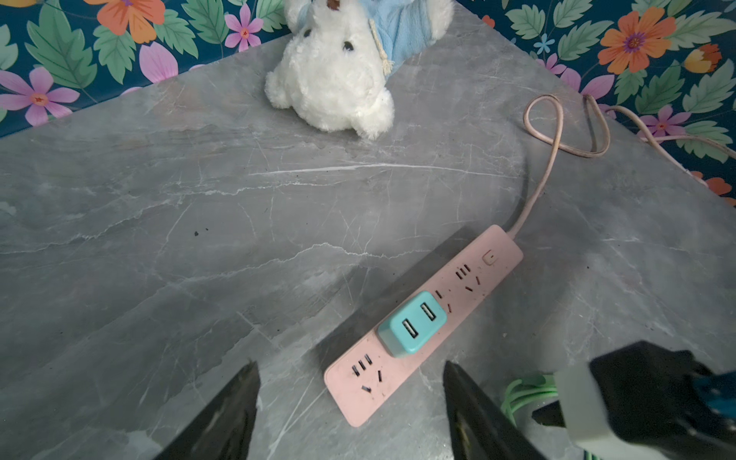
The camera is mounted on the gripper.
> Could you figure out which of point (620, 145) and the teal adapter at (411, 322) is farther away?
point (620, 145)
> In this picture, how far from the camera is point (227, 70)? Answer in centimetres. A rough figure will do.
35 cm
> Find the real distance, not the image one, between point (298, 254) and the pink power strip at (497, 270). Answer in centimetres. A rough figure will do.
20 cm
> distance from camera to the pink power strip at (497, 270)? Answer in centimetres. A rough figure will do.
25 cm
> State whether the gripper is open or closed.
The gripper is open, with a gap between its two dark fingers.
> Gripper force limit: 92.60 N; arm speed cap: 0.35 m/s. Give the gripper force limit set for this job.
92.60 N
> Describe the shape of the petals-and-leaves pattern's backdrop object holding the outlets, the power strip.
A long, narrow rectangular bar
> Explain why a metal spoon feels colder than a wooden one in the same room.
Metal conducts heat away from your hand faster than wood does.
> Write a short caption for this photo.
Power strip on a grey marbled surface
